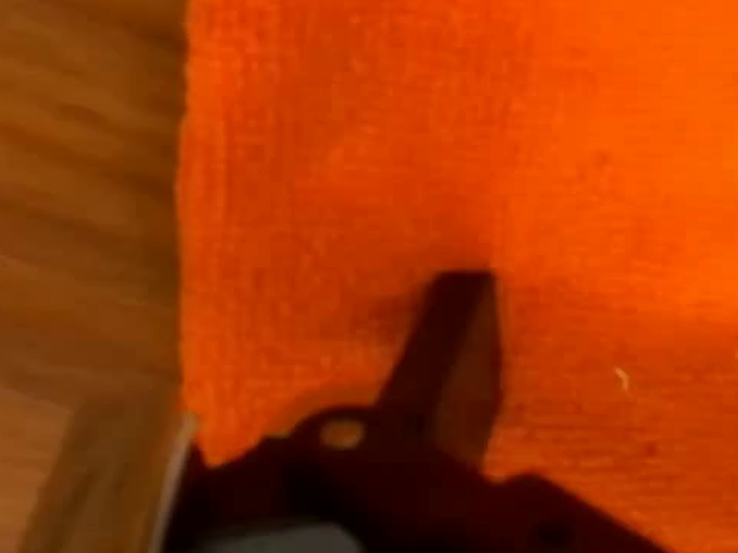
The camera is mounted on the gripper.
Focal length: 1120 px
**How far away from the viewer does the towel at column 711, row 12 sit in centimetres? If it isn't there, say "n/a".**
approx. 15.2 cm

